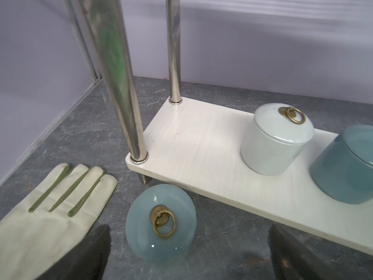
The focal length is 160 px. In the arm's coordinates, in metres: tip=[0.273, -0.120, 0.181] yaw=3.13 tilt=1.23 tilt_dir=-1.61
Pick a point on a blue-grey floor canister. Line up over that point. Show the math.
Blue-grey floor canister: at (160, 223)
Where the gripper would land: (177, 274)
Gap right in the image ≈ -0.022 m
Gap up in the image ≈ 0.032 m
Image right, in the arm's axes = (cos(yaw), sin(yaw)) = (cos(3.13), sin(3.13)) = (-1.000, 0.012)
Image up, in the arm's axes = (-sin(yaw), cos(yaw)) = (-0.012, -1.000)
Move = gap right * image right + gap up * image up = -0.022 * (-1.000, 0.012) + 0.032 * (-0.012, -1.000) = (0.022, -0.032) m
Goal = tip + move = (0.273, -0.120) + (0.022, -0.032) = (0.295, -0.152) m
Distance to move = sqrt(0.022^2 + (-0.032)^2) = 0.039 m
Already lined up (within 0.02 m)? 0.039 >= 0.02, so no
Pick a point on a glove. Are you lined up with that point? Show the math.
Glove: at (36, 224)
Where the gripper would land: (177, 274)
Gap right in the image ≈ -0.216 m
Gap up in the image ≈ 0.056 m
Image right, in the arm's axes = (cos(yaw), sin(yaw)) = (cos(3.13), sin(3.13)) = (-1.000, 0.012)
Image up, in the arm's axes = (-sin(yaw), cos(yaw)) = (-0.012, -1.000)
Move = gap right * image right + gap up * image up = -0.216 * (-1.000, 0.012) + 0.056 * (-0.012, -1.000) = (0.215, -0.059) m
Goal = tip + move = (0.273, -0.120) + (0.215, -0.059) = (0.488, -0.179) m
Distance to move = sqrt(0.215^2 + (-0.059)^2) = 0.223 m
Lined up (within 0.02 m)? 0.223 >= 0.02, so no
